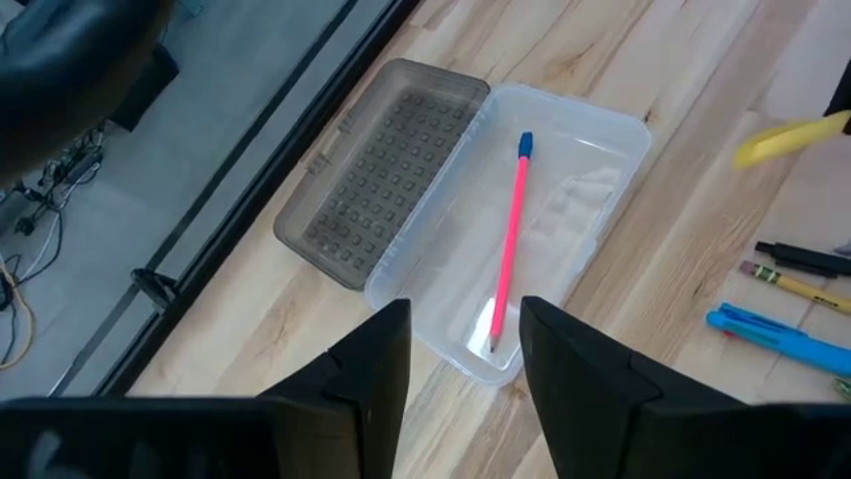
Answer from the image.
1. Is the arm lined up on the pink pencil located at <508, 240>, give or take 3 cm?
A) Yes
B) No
B)
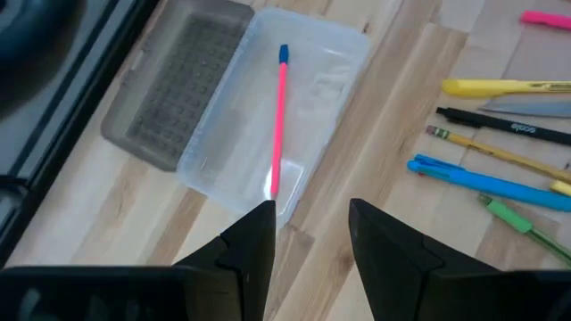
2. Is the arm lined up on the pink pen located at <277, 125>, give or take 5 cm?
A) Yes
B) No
A)
